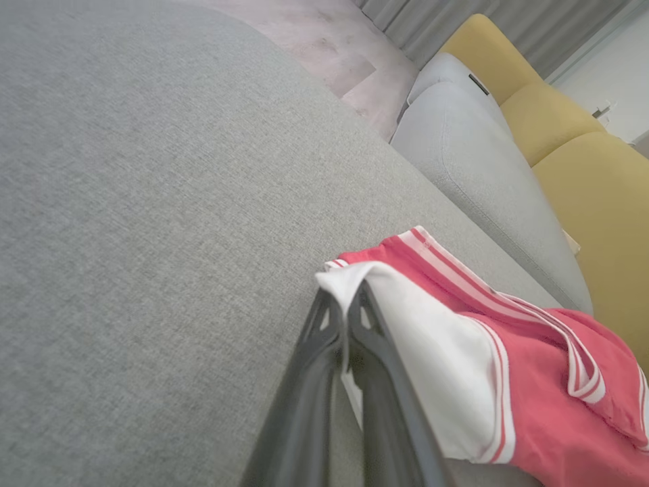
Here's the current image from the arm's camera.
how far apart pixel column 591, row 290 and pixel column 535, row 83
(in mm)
around 2125 millimeters
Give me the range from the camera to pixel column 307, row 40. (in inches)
around 65.8 inches
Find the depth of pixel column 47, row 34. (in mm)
around 191 millimeters
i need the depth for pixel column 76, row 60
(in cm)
around 18.8 centimeters
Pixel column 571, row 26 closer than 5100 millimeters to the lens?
yes
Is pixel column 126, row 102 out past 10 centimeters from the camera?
yes
